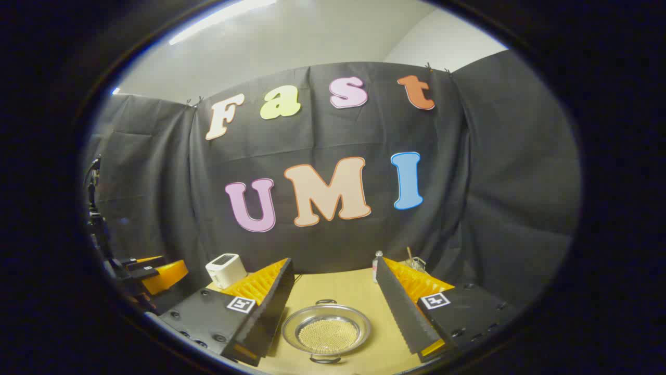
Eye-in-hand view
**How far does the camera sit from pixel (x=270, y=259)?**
Roughly 79.2 centimeters.

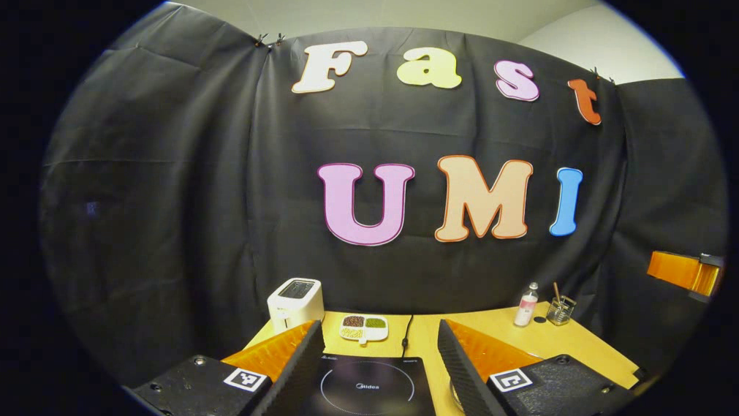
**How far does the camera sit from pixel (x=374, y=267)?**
Roughly 69.9 centimeters.

